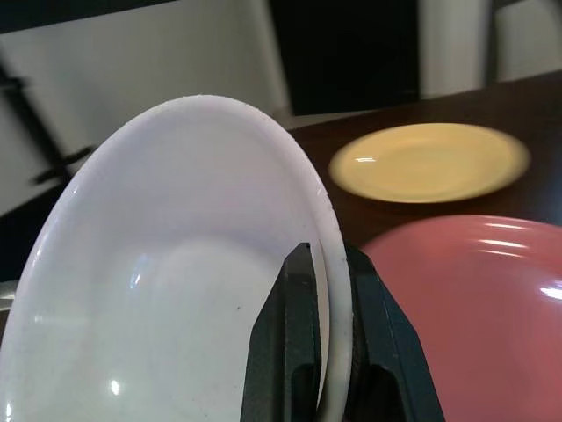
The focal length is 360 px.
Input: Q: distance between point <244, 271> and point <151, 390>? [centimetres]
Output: I get 5.7 cm.
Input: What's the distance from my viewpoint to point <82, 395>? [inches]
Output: Depth: 5.3 in.
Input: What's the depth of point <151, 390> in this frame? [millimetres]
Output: It's roughly 134 mm from the lens.
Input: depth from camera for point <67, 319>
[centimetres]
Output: I'd say 14.4 cm.
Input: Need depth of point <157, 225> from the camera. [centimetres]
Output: I'd say 15.4 cm.
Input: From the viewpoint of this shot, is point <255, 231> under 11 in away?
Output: yes
